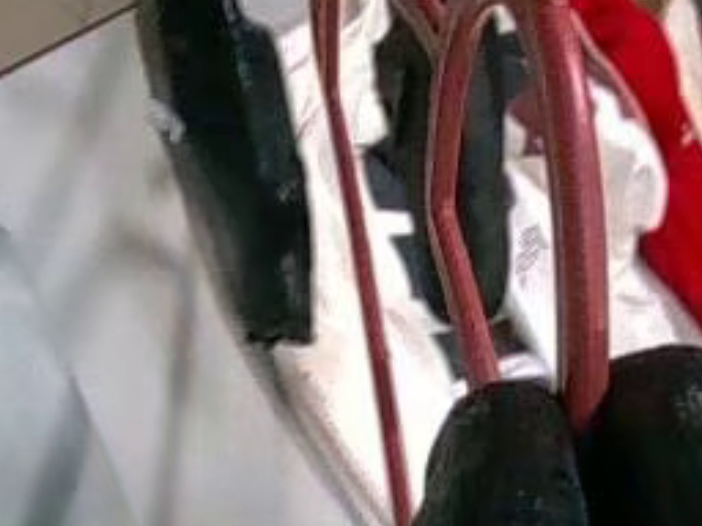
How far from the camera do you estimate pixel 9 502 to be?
22.5cm

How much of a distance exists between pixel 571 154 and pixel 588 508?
0.028m

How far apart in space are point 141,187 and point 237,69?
0.452 feet

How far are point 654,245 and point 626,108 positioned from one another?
0.460ft

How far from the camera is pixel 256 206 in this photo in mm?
172

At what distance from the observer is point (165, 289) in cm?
29.5

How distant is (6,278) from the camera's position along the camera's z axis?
24.2cm

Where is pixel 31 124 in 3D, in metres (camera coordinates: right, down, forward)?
(-0.073, -0.032, 0.273)

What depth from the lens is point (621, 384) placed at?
8.3cm

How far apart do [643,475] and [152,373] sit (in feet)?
0.710

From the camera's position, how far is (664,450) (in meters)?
0.073

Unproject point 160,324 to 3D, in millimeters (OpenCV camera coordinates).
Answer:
(-47, 16, 288)

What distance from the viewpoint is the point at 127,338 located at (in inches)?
10.82

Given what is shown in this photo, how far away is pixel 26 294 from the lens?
0.247 m

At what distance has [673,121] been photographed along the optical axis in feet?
2.352

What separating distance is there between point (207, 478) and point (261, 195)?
0.427 ft

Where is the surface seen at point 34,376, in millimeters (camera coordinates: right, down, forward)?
(-65, 24, 241)
